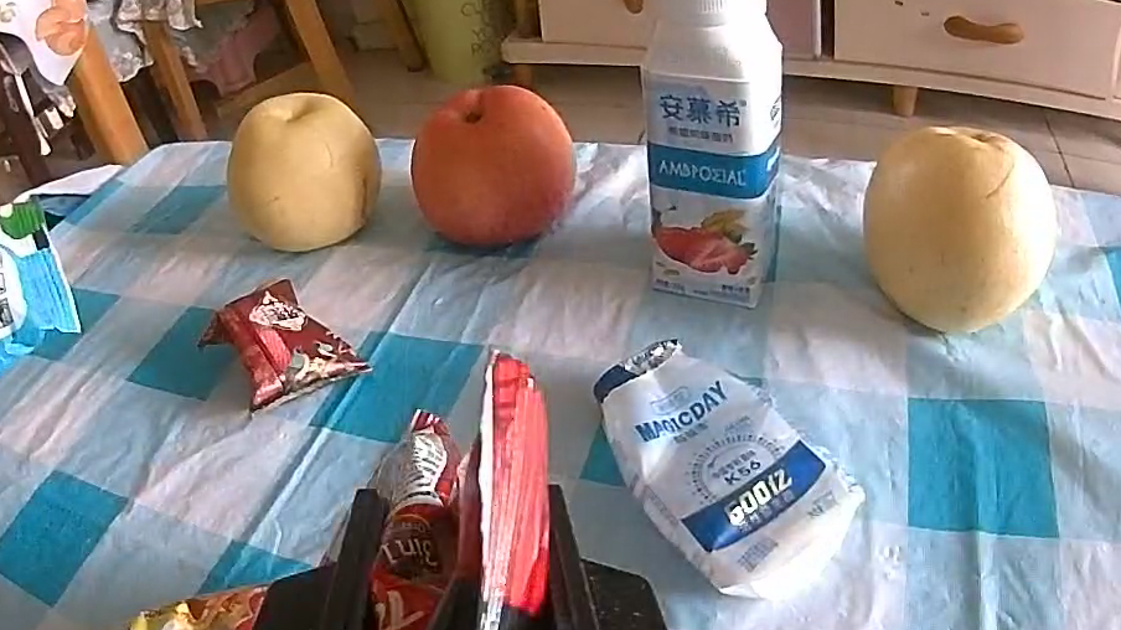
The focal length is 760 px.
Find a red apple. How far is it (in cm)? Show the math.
Location: (494, 156)
Endpoints: (411, 177), (573, 155)
Span in the image = sqrt((573 - 411)^2 + (177 - 155)^2) = 163 px
Real span ≈ 7.4 cm
Distance = focal length * real span / span in the image = 760 * 7.4 / 163 = 34.5 cm
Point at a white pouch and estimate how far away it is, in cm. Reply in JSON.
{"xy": [714, 464], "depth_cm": 21.4}
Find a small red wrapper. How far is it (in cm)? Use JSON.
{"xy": [287, 352], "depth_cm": 30.2}
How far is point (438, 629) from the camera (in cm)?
8.6
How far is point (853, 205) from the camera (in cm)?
32.6
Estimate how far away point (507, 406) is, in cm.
11.2
